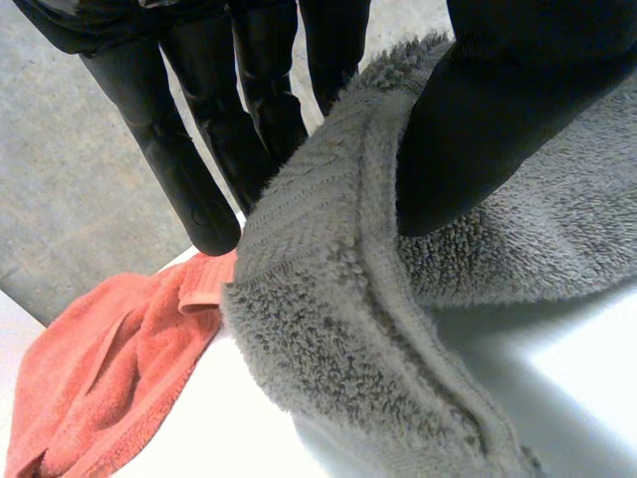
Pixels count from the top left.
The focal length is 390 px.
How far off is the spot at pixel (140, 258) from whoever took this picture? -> 66.0 cm
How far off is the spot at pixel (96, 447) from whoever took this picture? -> 24.7 cm
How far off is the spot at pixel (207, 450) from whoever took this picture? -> 21.7 cm
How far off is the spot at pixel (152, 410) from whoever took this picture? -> 26.2 cm
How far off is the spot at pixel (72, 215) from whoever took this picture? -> 61.2 cm
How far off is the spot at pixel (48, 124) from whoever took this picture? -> 57.1 cm
